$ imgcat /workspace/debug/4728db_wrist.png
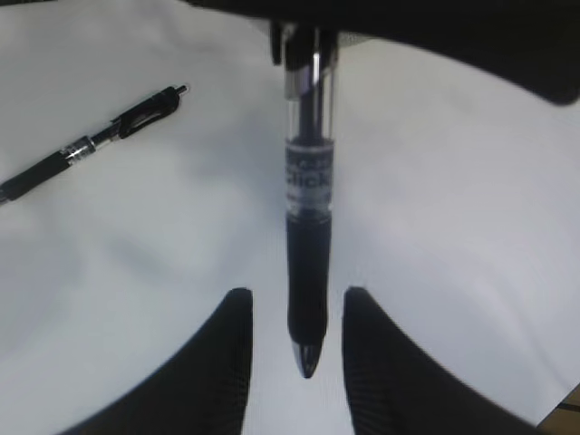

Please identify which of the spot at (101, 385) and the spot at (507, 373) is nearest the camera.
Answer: the spot at (101, 385)
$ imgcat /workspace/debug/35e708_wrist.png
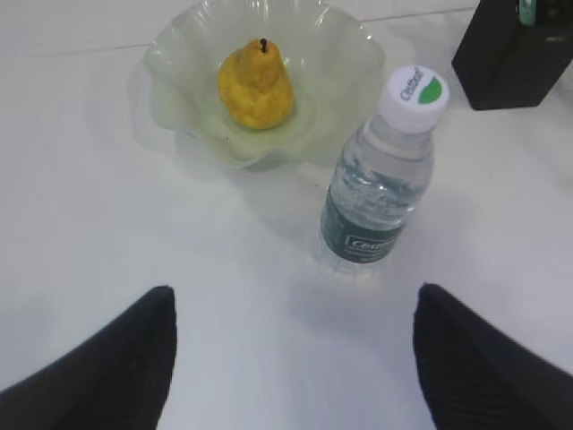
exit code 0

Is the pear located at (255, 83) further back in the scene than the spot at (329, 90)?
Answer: nope
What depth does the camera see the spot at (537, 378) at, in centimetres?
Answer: 7.5 cm
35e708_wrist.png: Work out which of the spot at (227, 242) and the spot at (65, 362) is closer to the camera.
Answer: the spot at (65, 362)
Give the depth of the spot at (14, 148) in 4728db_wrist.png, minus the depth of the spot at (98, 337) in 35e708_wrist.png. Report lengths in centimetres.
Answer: 18.1 cm
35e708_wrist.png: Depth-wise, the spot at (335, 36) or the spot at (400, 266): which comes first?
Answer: the spot at (400, 266)
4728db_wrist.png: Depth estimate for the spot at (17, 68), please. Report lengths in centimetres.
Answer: 28.4 cm
